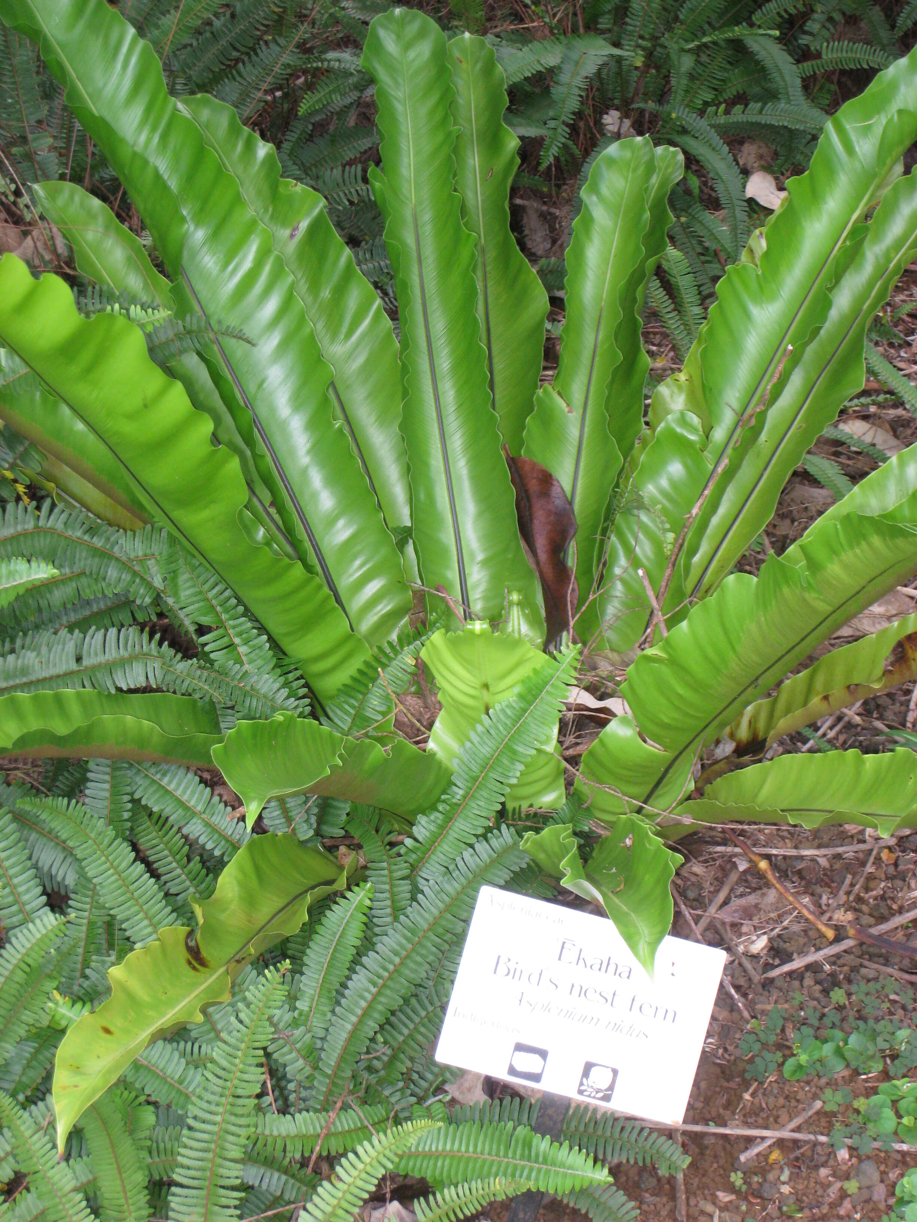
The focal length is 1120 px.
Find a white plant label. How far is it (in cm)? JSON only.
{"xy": [578, 1007], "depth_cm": 75.8}
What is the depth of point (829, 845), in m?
0.930
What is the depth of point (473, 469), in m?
0.899
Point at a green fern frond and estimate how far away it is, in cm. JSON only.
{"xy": [410, 954], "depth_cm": 77.2}
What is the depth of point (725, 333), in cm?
89.9
